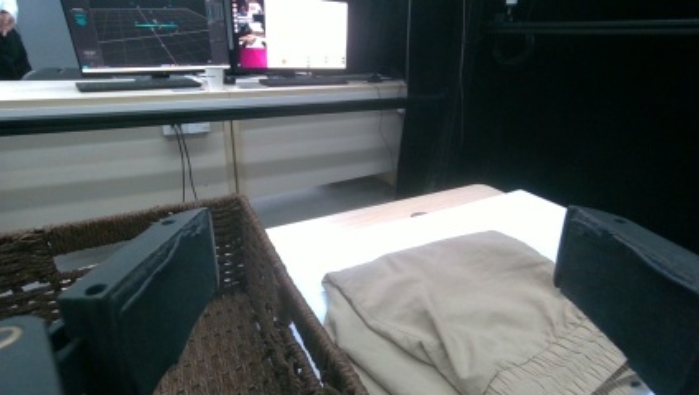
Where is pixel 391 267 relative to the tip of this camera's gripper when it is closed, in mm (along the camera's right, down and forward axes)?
(46, 85, 364)

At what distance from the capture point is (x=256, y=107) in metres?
1.177

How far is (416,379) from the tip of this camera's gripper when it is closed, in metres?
0.266

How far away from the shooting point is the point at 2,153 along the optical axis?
1.113 m

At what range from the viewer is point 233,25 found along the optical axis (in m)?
1.647

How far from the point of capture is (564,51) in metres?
1.207

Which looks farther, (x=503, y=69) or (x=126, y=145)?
(x=503, y=69)

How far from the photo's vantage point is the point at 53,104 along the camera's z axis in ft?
3.768

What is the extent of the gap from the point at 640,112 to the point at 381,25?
136.7 centimetres

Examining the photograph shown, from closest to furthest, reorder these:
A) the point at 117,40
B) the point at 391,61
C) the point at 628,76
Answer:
1. the point at 628,76
2. the point at 117,40
3. the point at 391,61

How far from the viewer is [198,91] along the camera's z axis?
140.1 cm

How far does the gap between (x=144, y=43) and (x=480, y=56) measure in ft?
4.708

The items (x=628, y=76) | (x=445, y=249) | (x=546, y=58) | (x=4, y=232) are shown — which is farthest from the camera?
(x=546, y=58)

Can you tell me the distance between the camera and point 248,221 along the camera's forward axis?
14.00 inches

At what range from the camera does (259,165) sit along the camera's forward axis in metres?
1.644

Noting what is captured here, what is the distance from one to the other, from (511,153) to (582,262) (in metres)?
1.556

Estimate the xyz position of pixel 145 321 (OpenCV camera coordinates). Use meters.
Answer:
(-0.037, 0.022, 0.064)

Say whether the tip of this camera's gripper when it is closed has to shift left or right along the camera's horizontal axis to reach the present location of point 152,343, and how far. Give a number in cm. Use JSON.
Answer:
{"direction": "left", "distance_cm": 4.6}

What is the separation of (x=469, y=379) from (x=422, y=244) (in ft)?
0.748

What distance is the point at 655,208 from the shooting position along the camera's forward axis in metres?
1.005

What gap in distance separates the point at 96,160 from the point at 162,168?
0.211m

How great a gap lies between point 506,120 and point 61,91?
1.716m

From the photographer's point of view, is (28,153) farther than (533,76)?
No

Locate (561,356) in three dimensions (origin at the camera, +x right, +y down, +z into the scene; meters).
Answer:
(0.209, 0.157, 0.350)

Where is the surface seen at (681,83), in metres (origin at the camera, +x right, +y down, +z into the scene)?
(0.856, -0.297, 0.918)

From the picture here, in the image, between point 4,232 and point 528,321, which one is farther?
point 528,321

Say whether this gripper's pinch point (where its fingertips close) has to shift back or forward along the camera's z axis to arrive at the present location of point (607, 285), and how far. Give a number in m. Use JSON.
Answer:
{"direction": "back", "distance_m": 0.037}
